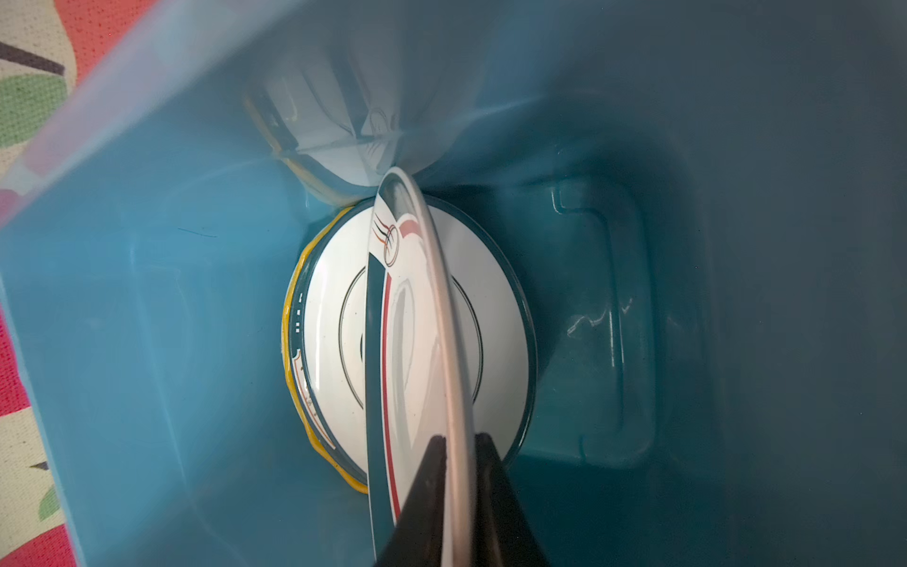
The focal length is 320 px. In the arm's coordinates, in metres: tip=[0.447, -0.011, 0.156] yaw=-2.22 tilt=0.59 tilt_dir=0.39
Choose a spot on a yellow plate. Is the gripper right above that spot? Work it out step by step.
Yellow plate: at (285, 344)
Where the gripper would land: (557, 315)
Gap right in the picture ≈ -0.202 m
Gap up in the picture ≈ -0.037 m
Picture right, in the arm's axes = (cos(yaw), sin(yaw)) = (cos(-2.22), sin(-2.22)) = (-0.605, -0.797)
Picture up, in the arm's axes = (-sin(yaw), cos(yaw)) = (0.797, -0.605)
Move = gap right · picture right + gap up · picture up = -0.202 · (-0.605, -0.797) + (-0.037) · (0.797, -0.605) = (0.093, 0.183) m
Goal = tip + move = (0.447, -0.011) + (0.093, 0.183) = (0.540, 0.172) m
Length of the move = √(0.093² + 0.183²) = 0.205 m
Lined up (within 0.02 m)? 0.205 ≥ 0.02, so no
